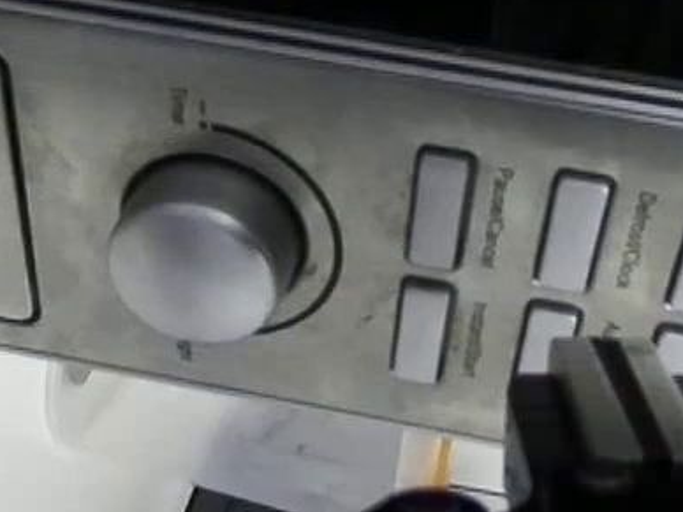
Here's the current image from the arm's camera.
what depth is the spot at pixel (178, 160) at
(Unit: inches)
8.4
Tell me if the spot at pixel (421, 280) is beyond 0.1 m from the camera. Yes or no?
Yes.
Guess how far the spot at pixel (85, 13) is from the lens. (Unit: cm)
20.0
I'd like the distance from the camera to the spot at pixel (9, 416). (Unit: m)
0.387
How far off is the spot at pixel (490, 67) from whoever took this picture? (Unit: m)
0.190
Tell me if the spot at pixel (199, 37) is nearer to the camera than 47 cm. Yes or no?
Yes.
